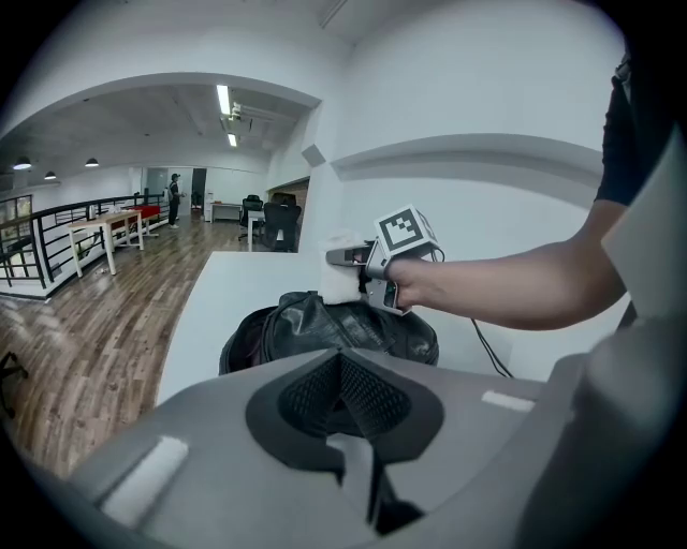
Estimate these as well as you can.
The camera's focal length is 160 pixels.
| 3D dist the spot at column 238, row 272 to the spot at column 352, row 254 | 47.5 centimetres |
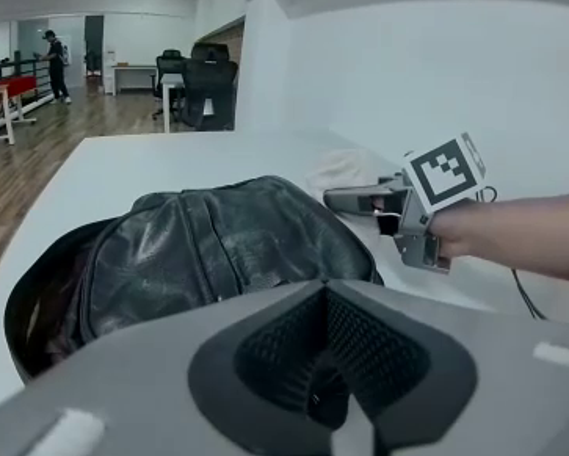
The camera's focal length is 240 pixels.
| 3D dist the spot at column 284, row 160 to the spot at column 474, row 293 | 56.1 centimetres |
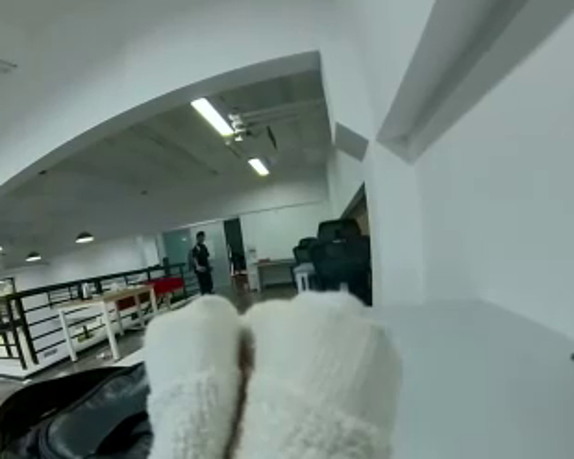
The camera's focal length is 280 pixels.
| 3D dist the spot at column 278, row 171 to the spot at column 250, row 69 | 393.1 centimetres |
